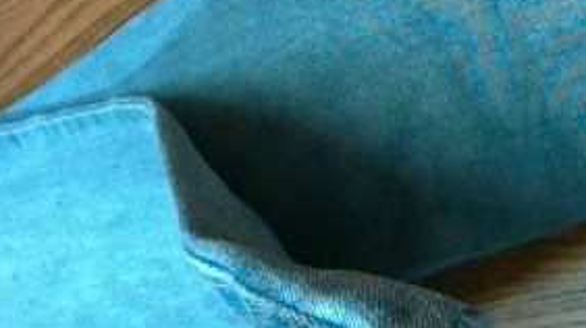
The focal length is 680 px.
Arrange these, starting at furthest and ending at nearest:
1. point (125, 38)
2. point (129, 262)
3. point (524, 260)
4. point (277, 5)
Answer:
point (129, 262), point (125, 38), point (277, 5), point (524, 260)

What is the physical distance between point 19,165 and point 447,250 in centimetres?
26.7

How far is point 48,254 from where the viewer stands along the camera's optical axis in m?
0.417

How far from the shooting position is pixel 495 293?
26.6 centimetres

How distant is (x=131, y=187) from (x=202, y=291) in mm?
66

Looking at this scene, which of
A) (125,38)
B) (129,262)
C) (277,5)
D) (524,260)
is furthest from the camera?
(129,262)

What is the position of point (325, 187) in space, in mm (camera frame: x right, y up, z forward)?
(15, -10, 300)

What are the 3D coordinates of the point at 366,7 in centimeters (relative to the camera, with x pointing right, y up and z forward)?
(2.9, 6.1, 26.0)

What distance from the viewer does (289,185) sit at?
31.1 centimetres

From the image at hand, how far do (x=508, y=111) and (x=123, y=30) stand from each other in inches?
7.87

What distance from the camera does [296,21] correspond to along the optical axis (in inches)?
11.07

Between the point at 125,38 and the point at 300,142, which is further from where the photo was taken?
the point at 125,38

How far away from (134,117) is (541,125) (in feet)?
0.678

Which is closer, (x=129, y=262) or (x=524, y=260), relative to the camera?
(x=524, y=260)

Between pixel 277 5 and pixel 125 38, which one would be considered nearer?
pixel 277 5

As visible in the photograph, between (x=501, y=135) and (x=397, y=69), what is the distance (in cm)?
4.8

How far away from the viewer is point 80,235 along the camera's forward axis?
1.302 feet

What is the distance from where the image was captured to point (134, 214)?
369 millimetres

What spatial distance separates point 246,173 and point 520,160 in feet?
0.437

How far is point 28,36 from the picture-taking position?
39.6 cm

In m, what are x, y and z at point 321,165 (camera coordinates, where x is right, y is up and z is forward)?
(0.013, 0.000, 0.298)

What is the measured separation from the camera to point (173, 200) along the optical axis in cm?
32.2

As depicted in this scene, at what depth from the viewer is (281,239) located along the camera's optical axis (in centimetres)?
32.0
